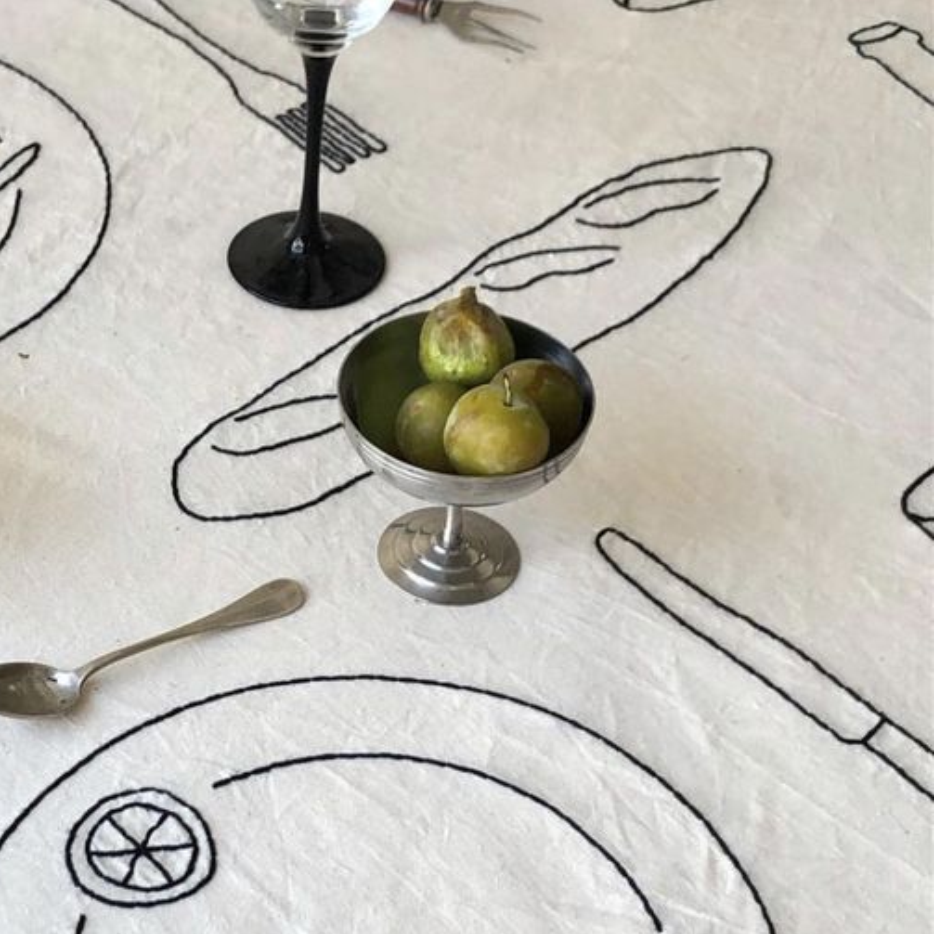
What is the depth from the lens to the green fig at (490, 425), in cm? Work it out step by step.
Edge pixels: (443, 430), (549, 430)
Actual size parallel to the image plane ≈ 4.9 cm
Size in pixels = 549 - 443 = 106 px
Focal length ≈ 1820 px
Depth = focal length * actual size / size in pixels = 1820 * 4.9 / 106 = 84.1 cm
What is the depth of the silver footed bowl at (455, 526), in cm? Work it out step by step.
Edge pixels: (420, 315), (422, 601)
Actual size parallel to the image plane ≈ 14.6 cm
Size in pixels = sqrt((422 - 420)^2 + (601 - 315)^2) = 286 px
Depth = focal length * actual size / size in pixels = 1820 * 14.6 / 286 = 92.9 cm
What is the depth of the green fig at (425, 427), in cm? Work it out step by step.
Edge pixels: (433, 382), (419, 468)
Actual size parallel to the image plane ≈ 4.2 cm
Size in pixels = sqrt((433 - 419)^2 + (468 - 382)^2) = 87 px
Depth = focal length * actual size / size in pixels = 1820 * 4.2 / 87 = 87.9 cm
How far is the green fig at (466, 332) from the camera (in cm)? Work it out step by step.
Edge pixels: (466, 288), (466, 389)
Actual size parallel to the image plane ≈ 5.0 cm
Size in pixels = 389 - 288 = 101 px
Depth = focal length * actual size / size in pixels = 1820 * 5.0 / 101 = 90.1 cm
